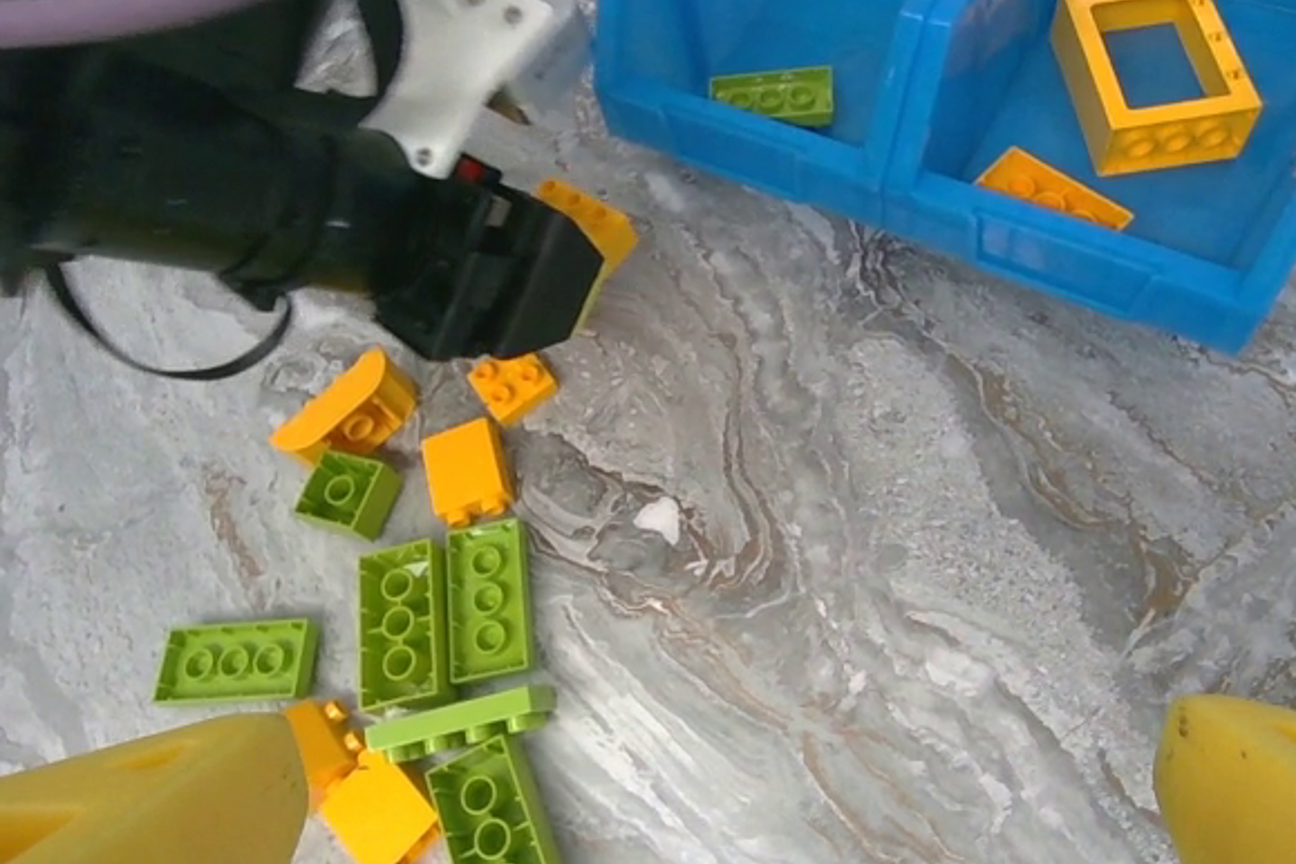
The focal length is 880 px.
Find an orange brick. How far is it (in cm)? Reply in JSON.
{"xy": [1053, 186], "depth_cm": 39.1}
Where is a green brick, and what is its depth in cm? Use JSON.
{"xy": [777, 95], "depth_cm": 45.3}
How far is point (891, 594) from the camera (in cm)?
34.4
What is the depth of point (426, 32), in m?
0.283
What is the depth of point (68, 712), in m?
0.373
